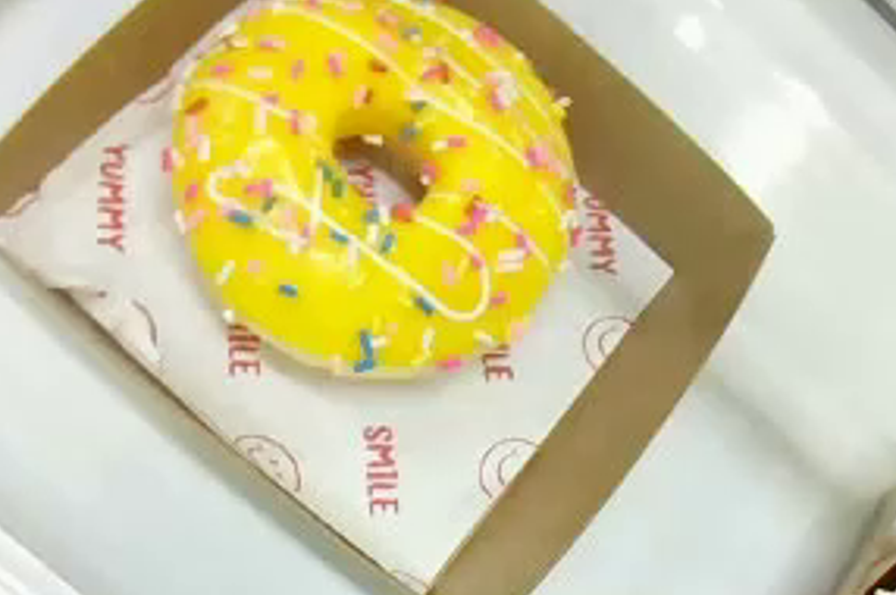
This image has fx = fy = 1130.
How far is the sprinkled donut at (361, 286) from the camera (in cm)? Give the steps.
Physical span ≈ 8.8 cm
Edge pixels: (173, 180), (571, 180)
Apparent span = 571 − 173 = 398 px
Distance from the camera = focal length × physical span / apparent span = 1130 × 8.8 / 398 = 25.0 cm
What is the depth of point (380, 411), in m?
0.26
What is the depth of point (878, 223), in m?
0.31
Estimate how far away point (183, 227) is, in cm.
23.4
